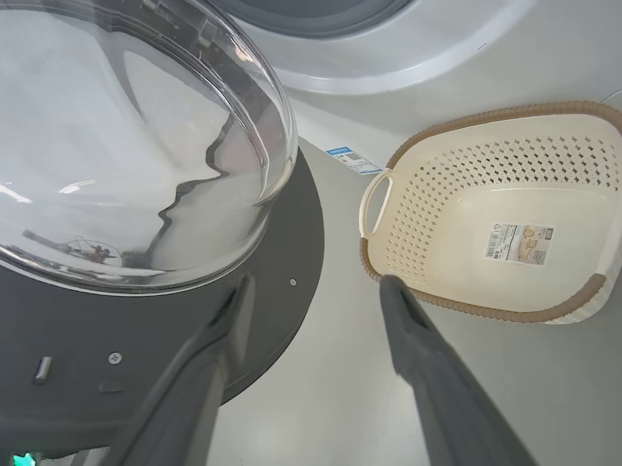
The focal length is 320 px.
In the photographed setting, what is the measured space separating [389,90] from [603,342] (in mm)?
389

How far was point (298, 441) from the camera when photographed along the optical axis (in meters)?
0.59

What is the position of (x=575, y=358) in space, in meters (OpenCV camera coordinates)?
(0.309, 0.147, 0.354)

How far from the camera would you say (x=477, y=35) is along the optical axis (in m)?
0.32

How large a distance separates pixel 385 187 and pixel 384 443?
1.338 ft

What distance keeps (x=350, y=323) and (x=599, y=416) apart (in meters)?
0.39

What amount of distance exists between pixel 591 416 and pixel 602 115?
314 mm

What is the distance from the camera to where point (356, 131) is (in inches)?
21.51

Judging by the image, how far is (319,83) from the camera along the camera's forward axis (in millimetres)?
467

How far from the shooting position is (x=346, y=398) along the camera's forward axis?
1.828 feet

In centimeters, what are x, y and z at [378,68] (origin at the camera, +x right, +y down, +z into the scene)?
(8.3, -20.5, 41.3)

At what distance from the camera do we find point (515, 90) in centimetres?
35.3

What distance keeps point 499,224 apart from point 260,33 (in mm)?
427

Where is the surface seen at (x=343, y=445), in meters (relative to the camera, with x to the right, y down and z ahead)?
(0.056, 0.371, 0.520)

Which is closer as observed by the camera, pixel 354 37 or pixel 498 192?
pixel 354 37

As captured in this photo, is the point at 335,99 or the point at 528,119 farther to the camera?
the point at 335,99

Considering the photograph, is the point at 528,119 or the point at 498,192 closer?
the point at 528,119

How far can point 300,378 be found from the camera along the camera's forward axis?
2.156 feet

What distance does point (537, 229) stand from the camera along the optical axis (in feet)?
1.43

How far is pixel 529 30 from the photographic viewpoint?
285 mm

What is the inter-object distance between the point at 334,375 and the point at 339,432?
3.92 inches
